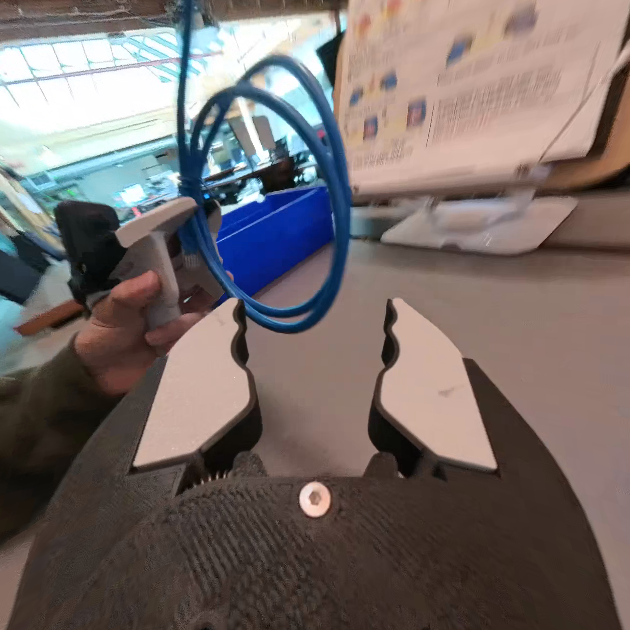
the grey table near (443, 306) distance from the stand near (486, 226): 19.1 centimeters
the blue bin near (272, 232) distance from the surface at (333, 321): 20.6 centimeters
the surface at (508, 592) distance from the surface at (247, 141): 327.5 centimeters
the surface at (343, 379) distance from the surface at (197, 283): 15.0 centimeters
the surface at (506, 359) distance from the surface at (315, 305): 16.9 centimeters
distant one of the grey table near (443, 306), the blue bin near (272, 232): The blue bin
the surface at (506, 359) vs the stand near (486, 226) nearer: The surface at (506, 359)
